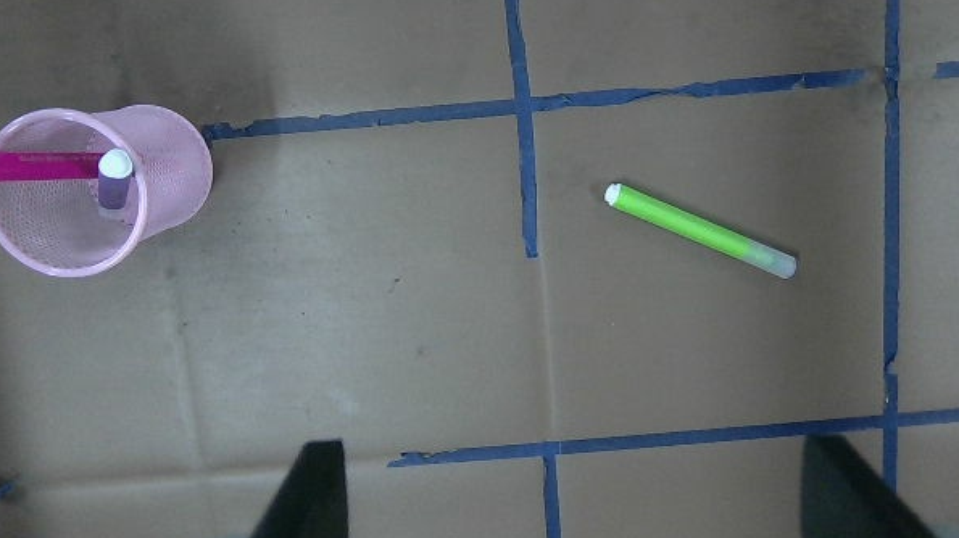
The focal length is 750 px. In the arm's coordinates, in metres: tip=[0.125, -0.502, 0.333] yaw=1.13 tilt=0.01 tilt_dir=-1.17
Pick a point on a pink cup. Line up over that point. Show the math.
Pink cup: pixel (50, 224)
Going straight down, the gripper lands at: (538, 219)
Offset right in the image ≈ -0.281 m
Offset up in the image ≈ 0.014 m
Image right, in the arm's axes = (cos(yaw), sin(yaw)) = (cos(1.13), sin(1.13)) = (0.427, 0.904)
Image up, in the arm's axes = (-sin(yaw), cos(yaw)) = (-0.904, 0.427)
Move = offset right × image right + offset up × image up = -0.281 × (0.427, 0.904) + 0.014 × (-0.904, 0.427) = (-0.133, -0.248) m
Target = tip + move = (0.125, -0.502) + (-0.133, -0.248) = (-0.008, -0.750) m
Distance to move = √((-0.133)² + (-0.248)²) = 0.281 m
Already lined up (within 0.02 m)? 0.281 ≥ 0.02, so no
